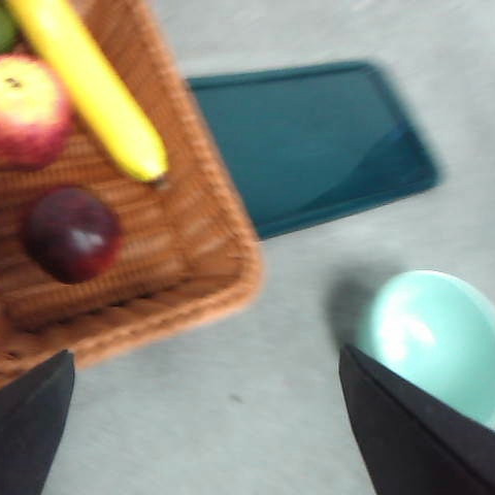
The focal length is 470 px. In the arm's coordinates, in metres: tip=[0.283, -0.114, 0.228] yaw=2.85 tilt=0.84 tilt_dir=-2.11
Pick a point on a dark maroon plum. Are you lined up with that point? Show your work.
Dark maroon plum: at (71, 232)
Where the gripper would land if lowered vertically: (125, 429)
Offset right in the picture ≈ -0.047 m
Offset up in the picture ≈ 0.100 m
Picture right, in the arm's axes = (cos(yaw), sin(yaw)) = (cos(2.85), sin(2.85)) = (-0.958, 0.287)
Picture up, in the arm's axes = (-sin(yaw), cos(yaw)) = (-0.287, -0.958)
Move = offset right × picture right + offset up × picture up = -0.047 × (-0.958, 0.287) + 0.100 × (-0.287, -0.958) = (0.016, -0.109) m
Target = tip + move = (0.283, -0.114) + (0.016, -0.109) = (0.299, -0.223) m
Length of the move = √(0.016² + (-0.109)²) = 0.110 m
Lined up (within 0.02 m)? 0.110 ≥ 0.02, so no
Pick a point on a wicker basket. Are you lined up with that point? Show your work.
Wicker basket: at (0, 317)
Where the gripper would land if lowered vertically: (125, 429)
Offset right in the picture ≈ -0.085 m
Offset up in the picture ≈ 0.063 m
Picture right, in the arm's axes = (cos(yaw), sin(yaw)) = (cos(2.85), sin(2.85)) = (-0.958, 0.287)
Picture up, in the arm's axes = (-sin(yaw), cos(yaw)) = (-0.287, -0.958)
Move = offset right × picture right + offset up × picture up = -0.085 × (-0.958, 0.287) + 0.063 × (-0.287, -0.958) = (0.063, -0.085) m
Target = tip + move = (0.283, -0.114) + (0.063, -0.085) = (0.346, -0.199) m
Length of the move = √(0.063² + (-0.085)²) = 0.106 m
Lined up (within 0.02 m)? 0.106 ≥ 0.02, so no
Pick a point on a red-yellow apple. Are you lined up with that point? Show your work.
Red-yellow apple: at (11, 105)
Where the gripper would land if lowered vertically: (125, 429)
Offset right in the picture ≈ -0.090 m
Offset up in the picture ≈ 0.170 m
Picture right, in the arm's axes = (cos(yaw), sin(yaw)) = (cos(2.85), sin(2.85)) = (-0.958, 0.287)
Picture up, in the arm's axes = (-sin(yaw), cos(yaw)) = (-0.287, -0.958)
Move = offset right × picture right + offset up × picture up = -0.090 × (-0.958, 0.287) + 0.170 × (-0.287, -0.958) = (0.037, -0.189) m
Target = tip + move = (0.283, -0.114) + (0.037, -0.189) = (0.320, -0.303) m
Length of the move = √(0.037² + (-0.189)²) = 0.193 m
Lined up (within 0.02 m)? 0.193 ≥ 0.02, so no
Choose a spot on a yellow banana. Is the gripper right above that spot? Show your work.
Yellow banana: at (55, 31)
Where the gripper would land if lowered vertically: (125, 429)
Offset right in the picture ≈ -0.076 m
Offset up in the picture ≈ 0.249 m
Picture right, in the arm's axes = (cos(yaw), sin(yaw)) = (cos(2.85), sin(2.85)) = (-0.958, 0.287)
Picture up, in the arm's axes = (-sin(yaw), cos(yaw)) = (-0.287, -0.958)
Move = offset right × picture right + offset up × picture up = -0.076 × (-0.958, 0.287) + 0.249 × (-0.287, -0.958) = (0.001, -0.260) m
Target = tip + move = (0.283, -0.114) + (0.001, -0.260) = (0.284, -0.374) m
Length of the move = √(0.001² + (-0.260)²) = 0.260 m
Lined up (within 0.02 m)? 0.260 ≥ 0.02, so no
